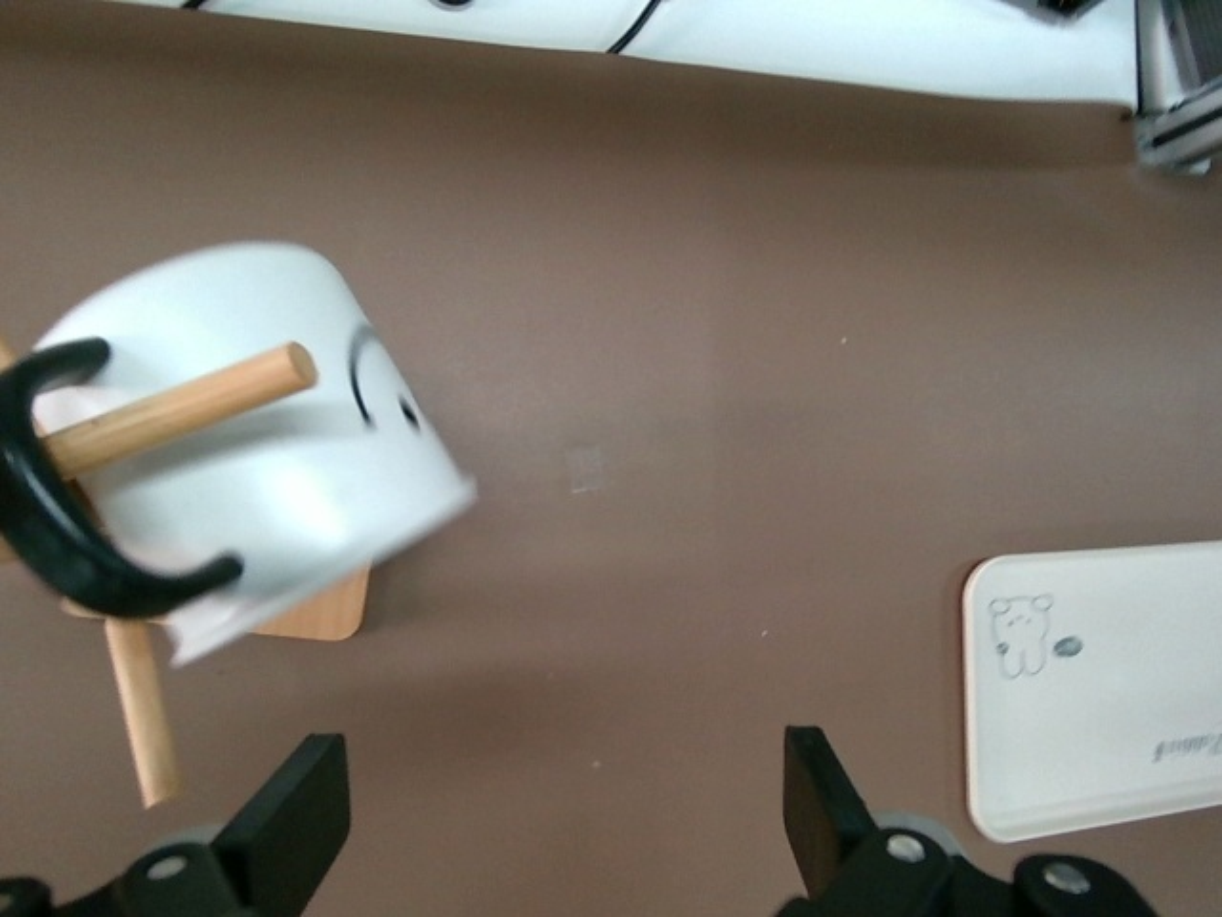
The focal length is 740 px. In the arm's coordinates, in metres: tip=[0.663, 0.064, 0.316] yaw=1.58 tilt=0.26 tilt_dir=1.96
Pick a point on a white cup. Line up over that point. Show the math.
White cup: pixel (319, 482)
Where the gripper would land: (484, 568)
Gap right in the picture ≈ -0.055 m
Gap up in the picture ≈ 0.061 m
Picture right, in the arm's axes = (cos(yaw), sin(yaw)) = (cos(1.58), sin(1.58)) = (-0.009, 1.000)
Picture up, in the arm's axes = (-sin(yaw), cos(yaw)) = (-1.000, -0.009)
Move = gap right * picture right + gap up * picture up = -0.055 * (-0.009, 1.000) + 0.061 * (-1.000, -0.009) = (-0.061, -0.056) m
Target = tip + move = (0.663, 0.064) + (-0.061, -0.056) = (0.602, 0.008) m
Length of the move = sqrt((-0.061)^2 + (-0.056)^2) = 0.083 m
Lined up before the move (within 0.02 m)? 0.083 >= 0.02, so no
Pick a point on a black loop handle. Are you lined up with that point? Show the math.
Black loop handle: pixel (48, 526)
Where the gripper would land: (484, 568)
Gap right in the picture ≈ -0.098 m
Gap up in the picture ≈ 0.053 m
Picture right, in the arm's axes = (cos(yaw), sin(yaw)) = (cos(1.58), sin(1.58)) = (-0.009, 1.000)
Picture up, in the arm's axes = (-sin(yaw), cos(yaw)) = (-1.000, -0.009)
Move = gap right * picture right + gap up * picture up = -0.098 * (-0.009, 1.000) + 0.053 * (-1.000, -0.009) = (-0.052, -0.098) m
Target = tip + move = (0.663, 0.064) + (-0.052, -0.098) = (0.611, -0.034) m
Length of the move = sqrt((-0.052)^2 + (-0.098)^2) = 0.111 m
Lined up (within 0.02 m)? 0.111 >= 0.02, so no
